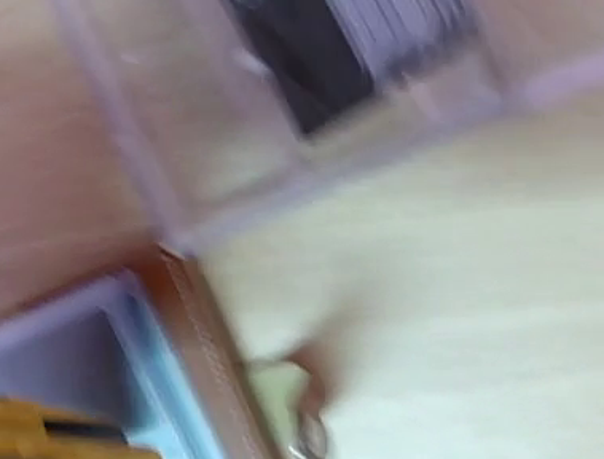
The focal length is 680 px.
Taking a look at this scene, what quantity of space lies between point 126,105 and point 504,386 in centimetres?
12.3

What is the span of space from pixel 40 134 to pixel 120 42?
0.119 ft

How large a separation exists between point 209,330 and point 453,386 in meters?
0.07

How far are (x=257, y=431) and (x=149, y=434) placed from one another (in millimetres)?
31

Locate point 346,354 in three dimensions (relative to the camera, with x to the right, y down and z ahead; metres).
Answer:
(0.012, 0.032, 0.173)

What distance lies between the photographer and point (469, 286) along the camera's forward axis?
0.16 m

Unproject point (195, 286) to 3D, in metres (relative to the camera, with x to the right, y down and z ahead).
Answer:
(-0.029, 0.015, 0.179)

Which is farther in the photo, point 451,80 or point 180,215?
point 180,215

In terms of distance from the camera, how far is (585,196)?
152mm

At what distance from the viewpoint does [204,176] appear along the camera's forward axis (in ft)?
0.57

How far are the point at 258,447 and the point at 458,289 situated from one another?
7.2 cm

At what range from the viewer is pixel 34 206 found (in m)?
0.19

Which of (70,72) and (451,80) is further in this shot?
(70,72)

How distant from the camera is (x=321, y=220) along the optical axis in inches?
6.61

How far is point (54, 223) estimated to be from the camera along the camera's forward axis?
18.5 centimetres

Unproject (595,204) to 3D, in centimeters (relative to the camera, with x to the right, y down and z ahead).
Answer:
(7.2, -0.8, 15.1)

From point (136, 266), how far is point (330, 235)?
2.15 inches

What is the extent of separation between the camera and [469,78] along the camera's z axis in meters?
0.15

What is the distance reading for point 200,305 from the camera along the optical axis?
0.18 m

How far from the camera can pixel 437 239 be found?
16.2 cm
